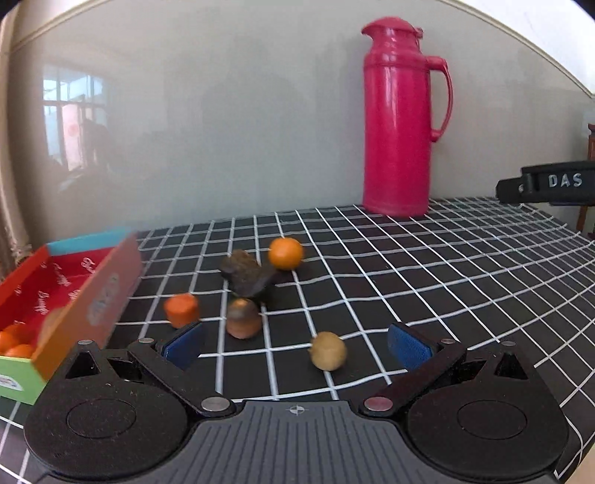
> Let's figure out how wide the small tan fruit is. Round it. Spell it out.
three centimetres
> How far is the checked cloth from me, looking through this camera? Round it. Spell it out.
twenty-nine centimetres
